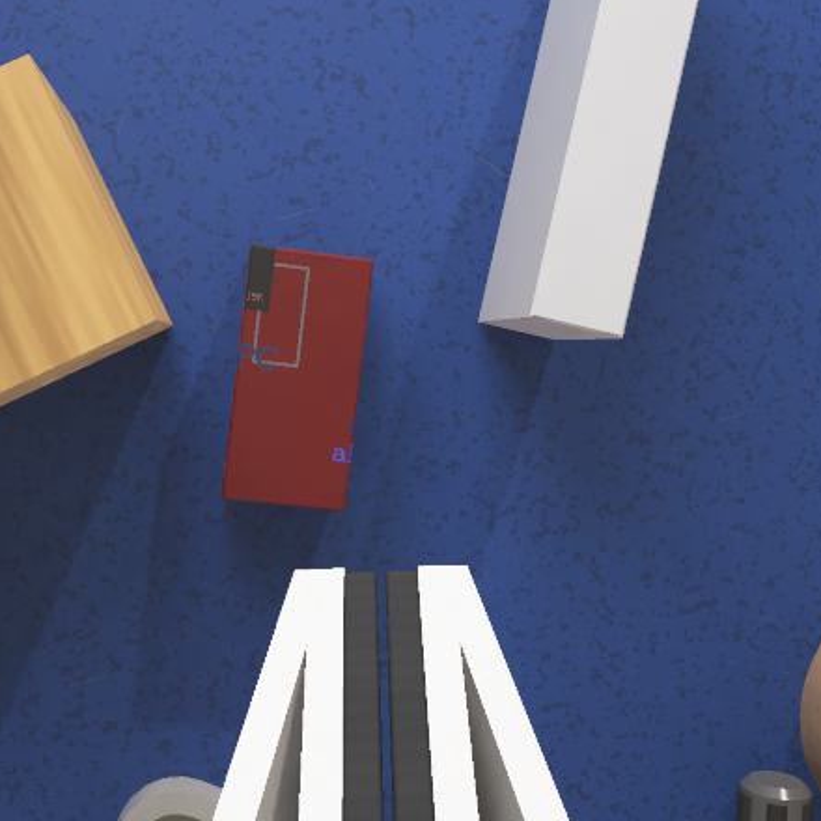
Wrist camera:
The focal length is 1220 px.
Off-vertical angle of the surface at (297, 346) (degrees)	90
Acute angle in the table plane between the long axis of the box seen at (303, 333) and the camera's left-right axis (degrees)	83
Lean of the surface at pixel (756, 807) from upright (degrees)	38
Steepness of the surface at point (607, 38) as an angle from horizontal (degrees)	0
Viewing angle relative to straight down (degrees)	9
